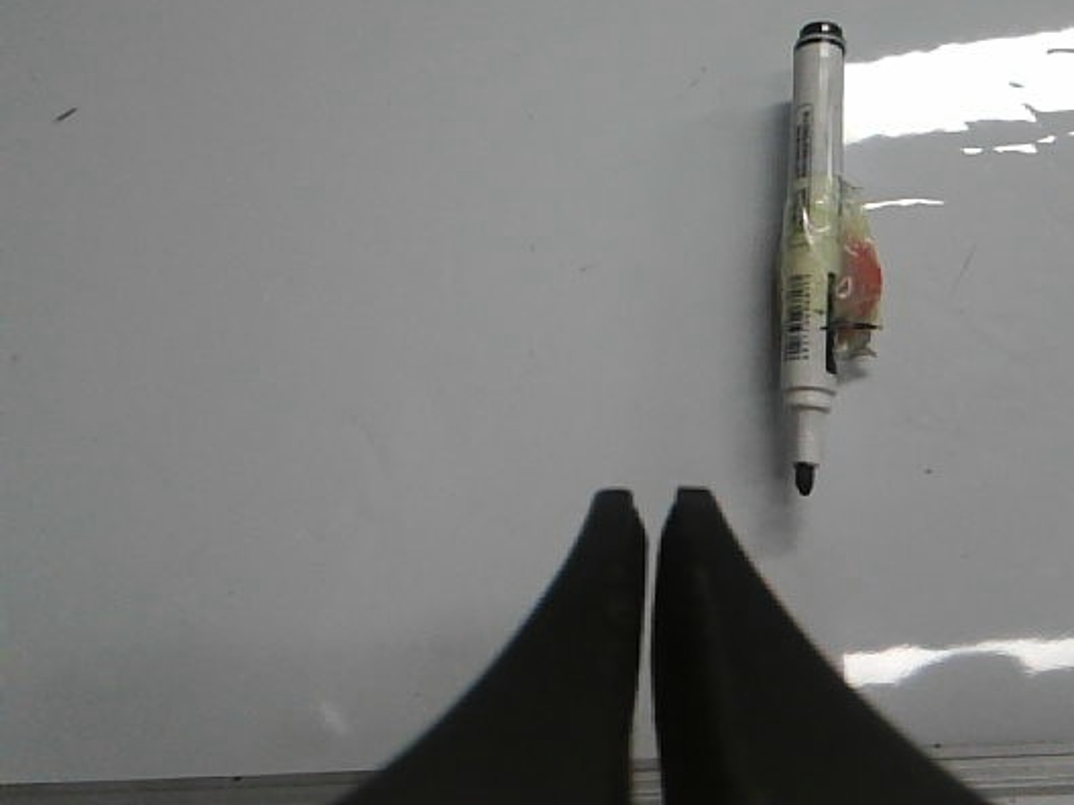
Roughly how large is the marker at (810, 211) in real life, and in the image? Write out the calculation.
Actual size ≈ 13.6 cm
Endpoints: (804, 494), (814, 23)
Size in the image = √((814 − 804)² + (494 − 23)²) = 471 px
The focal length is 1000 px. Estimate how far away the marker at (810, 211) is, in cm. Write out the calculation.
Distance from the camera = focal length × actual size / size in the image = 1000 × 13.6 / 471 = 28.9 cm
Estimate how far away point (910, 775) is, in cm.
6.5
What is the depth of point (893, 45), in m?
0.322
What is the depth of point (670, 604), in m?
0.095
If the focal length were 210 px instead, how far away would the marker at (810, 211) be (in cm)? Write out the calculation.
Distance from the camera = focal length × actual size / size in the image = 210 × 13.6 / 471 = 6.1 cm
